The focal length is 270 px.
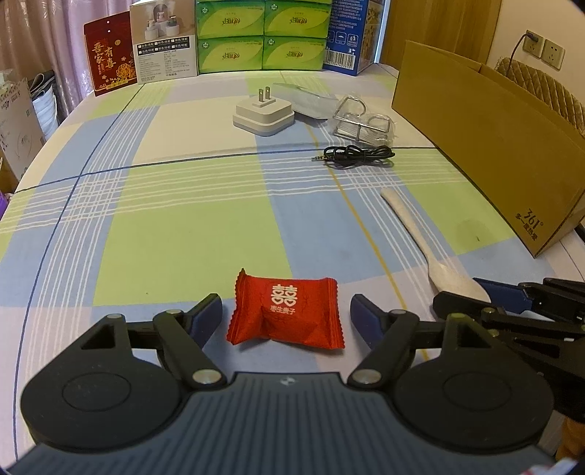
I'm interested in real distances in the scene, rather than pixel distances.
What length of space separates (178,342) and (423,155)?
354 millimetres

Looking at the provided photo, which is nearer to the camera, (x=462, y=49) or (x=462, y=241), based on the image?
(x=462, y=241)

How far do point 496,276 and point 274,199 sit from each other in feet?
0.719

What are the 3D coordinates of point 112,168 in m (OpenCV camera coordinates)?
(-0.200, -0.075, 0.261)

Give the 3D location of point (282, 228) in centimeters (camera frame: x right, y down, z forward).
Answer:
(-0.4, -0.4, 21.7)

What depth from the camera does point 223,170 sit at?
0.265m

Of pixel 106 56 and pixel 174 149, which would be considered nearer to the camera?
pixel 174 149

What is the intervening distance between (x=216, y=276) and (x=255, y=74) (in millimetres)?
456

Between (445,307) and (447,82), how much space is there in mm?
298

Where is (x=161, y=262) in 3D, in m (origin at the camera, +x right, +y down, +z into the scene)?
(-0.093, 0.021, 0.187)

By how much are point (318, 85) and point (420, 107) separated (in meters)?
0.200

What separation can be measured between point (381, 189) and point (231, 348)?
0.672 feet

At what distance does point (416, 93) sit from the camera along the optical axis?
1.124 ft

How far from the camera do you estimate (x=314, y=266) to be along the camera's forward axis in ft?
0.637

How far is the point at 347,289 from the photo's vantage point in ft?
0.599

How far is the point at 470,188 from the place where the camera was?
28.1cm

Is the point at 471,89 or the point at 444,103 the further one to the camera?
the point at 444,103

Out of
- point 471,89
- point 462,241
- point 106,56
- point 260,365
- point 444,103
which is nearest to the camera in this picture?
point 260,365

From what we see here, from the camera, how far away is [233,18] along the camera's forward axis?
39.4 cm

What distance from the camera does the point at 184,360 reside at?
2.62 inches

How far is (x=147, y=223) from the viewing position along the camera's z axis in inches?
8.32

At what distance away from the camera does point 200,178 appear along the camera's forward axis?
10.00 inches

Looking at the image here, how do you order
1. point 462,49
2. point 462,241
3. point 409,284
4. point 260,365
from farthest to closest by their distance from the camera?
point 462,49 > point 462,241 > point 409,284 > point 260,365
